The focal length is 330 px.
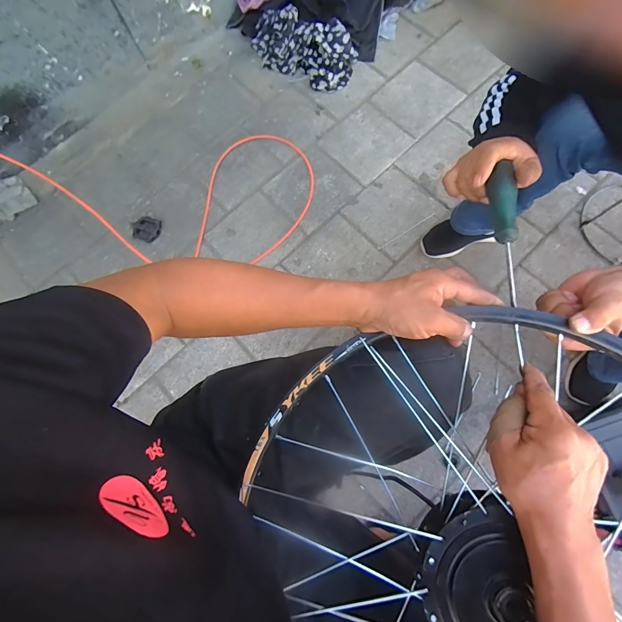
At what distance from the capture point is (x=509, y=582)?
0.309m

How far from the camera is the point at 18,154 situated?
3.430 feet

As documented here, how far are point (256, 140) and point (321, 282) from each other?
0.966m

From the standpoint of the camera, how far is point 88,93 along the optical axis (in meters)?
1.067

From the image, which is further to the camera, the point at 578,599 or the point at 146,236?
the point at 146,236

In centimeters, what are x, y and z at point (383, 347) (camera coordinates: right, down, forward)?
(8.4, 4.2, 38.2)

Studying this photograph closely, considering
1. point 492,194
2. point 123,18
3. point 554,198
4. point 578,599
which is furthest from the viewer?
point 123,18

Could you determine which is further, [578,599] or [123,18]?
[123,18]

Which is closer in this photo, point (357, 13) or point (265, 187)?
point (265, 187)

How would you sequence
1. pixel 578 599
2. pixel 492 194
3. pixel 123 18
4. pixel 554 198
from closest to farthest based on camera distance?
1. pixel 578 599
2. pixel 492 194
3. pixel 554 198
4. pixel 123 18

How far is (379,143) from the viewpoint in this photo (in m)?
1.074

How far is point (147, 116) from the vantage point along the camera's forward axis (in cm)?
114.6

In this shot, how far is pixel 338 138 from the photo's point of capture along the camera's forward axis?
1088 millimetres

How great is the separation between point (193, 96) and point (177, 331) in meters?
1.199

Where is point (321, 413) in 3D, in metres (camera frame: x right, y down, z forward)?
(0.013, 0.122, 0.392)

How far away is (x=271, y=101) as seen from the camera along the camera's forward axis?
1.162 meters

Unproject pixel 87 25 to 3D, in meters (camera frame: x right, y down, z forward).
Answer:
(-0.693, -0.887, 1.021)

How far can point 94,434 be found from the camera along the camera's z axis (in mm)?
212

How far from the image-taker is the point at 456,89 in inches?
45.37

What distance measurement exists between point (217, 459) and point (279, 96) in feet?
3.989

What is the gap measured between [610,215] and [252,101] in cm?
117.9

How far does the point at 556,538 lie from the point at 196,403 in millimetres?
414

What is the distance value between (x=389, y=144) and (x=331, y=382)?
95.2 cm
